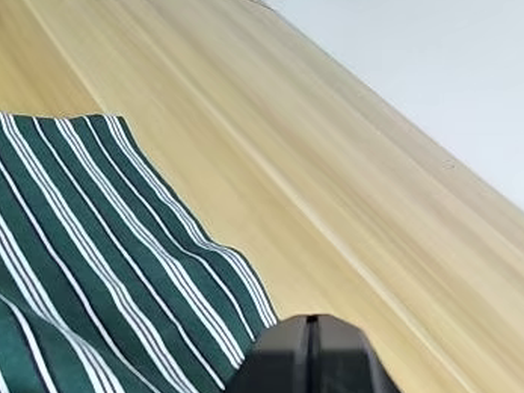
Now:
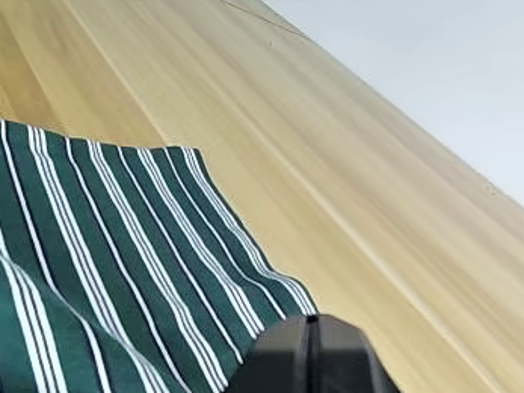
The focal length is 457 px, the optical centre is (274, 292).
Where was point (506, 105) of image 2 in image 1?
[461, 79]
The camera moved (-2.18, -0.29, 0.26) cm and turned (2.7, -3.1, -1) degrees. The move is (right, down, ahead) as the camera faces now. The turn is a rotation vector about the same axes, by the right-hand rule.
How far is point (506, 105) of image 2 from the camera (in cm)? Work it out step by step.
Same point in image 1: (461, 79)
Lens distortion: small
Corrected for the turn = (461, 79) rotated by (-2.7, 3.1, 1) degrees = (490, 103)
Disparity in x = 490 - 506 = -16 px
Pixels from centre = 490 - 274 = 216 px
Depth = (focal length * move right - pixels from centre * move ahead) / disparity = (457 * (-2.18) - 216 * 0.26) / (-16) = (-996.26 - 56.16) / (-16) = -1052.42 / (-16) = 65.8 cm
